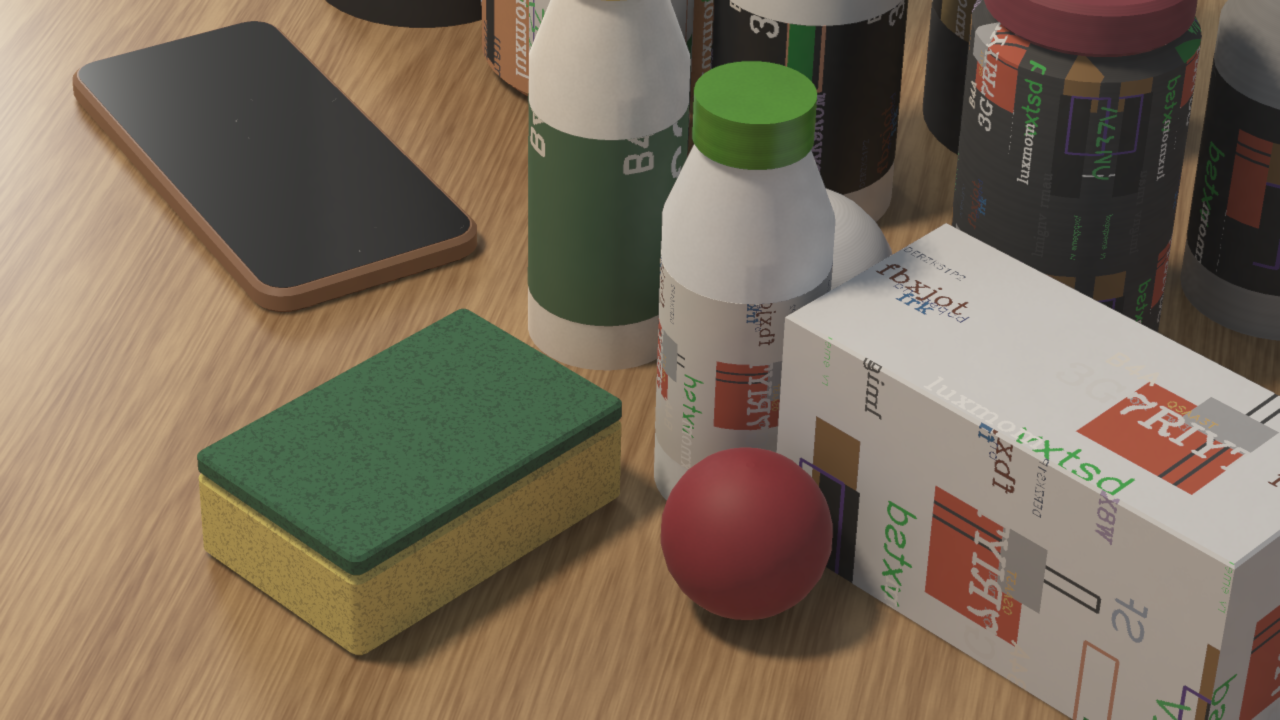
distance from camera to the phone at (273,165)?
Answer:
around 93.1 cm
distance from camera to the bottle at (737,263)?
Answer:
around 76.1 cm
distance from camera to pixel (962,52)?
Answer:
around 94.1 cm
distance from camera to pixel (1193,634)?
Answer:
around 70.8 cm
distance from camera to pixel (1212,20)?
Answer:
around 103.4 cm
